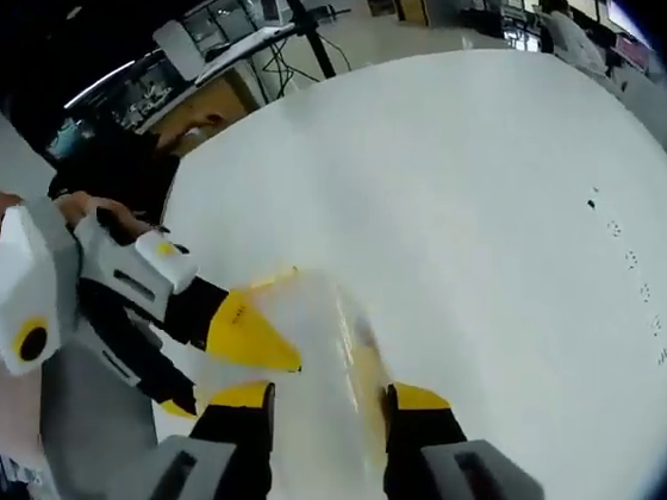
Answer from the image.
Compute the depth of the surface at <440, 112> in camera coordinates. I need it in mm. 298 mm.
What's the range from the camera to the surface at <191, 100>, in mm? 1234 mm.
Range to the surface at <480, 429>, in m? 0.123 m.
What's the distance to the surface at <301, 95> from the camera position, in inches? 17.5 in.
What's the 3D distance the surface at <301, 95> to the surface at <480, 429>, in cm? 58.0 cm.
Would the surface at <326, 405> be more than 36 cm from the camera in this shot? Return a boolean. False
